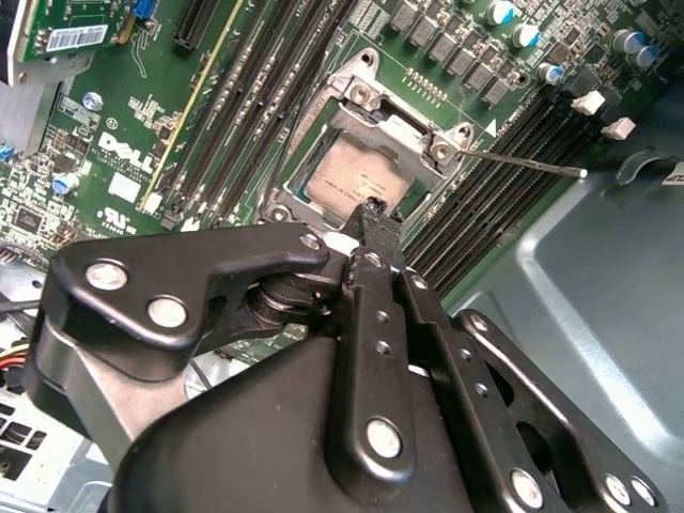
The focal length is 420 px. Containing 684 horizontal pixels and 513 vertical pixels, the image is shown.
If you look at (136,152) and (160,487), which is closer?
(160,487)

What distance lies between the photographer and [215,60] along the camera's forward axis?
18.0 centimetres

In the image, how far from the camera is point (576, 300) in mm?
183

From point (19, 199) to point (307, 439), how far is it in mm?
224

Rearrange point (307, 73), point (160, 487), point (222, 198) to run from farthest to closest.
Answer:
1. point (222, 198)
2. point (307, 73)
3. point (160, 487)

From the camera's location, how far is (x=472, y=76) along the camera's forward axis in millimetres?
179

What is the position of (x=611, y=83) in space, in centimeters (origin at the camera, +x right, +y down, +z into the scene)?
(12.1, -7.6, 18.7)

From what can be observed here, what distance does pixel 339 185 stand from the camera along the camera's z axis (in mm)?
202

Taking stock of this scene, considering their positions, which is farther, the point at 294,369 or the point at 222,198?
the point at 222,198

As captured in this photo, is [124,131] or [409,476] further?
[124,131]

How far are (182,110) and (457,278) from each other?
6.52 inches

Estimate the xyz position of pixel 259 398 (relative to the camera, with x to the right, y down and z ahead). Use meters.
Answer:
(-0.013, 0.023, 0.067)

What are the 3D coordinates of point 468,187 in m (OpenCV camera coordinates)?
(0.064, -0.033, 0.211)

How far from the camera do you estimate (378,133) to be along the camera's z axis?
18.2 centimetres

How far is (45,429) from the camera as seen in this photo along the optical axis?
0.773 ft

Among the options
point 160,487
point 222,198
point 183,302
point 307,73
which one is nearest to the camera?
point 160,487

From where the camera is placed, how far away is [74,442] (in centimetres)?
20.9

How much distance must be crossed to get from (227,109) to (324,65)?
47 millimetres

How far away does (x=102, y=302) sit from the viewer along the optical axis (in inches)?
2.50

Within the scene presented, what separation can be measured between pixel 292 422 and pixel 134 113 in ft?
0.583

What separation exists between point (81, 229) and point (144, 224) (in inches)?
1.35

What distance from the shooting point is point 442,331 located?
3.93 inches

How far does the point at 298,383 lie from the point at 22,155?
0.635 ft
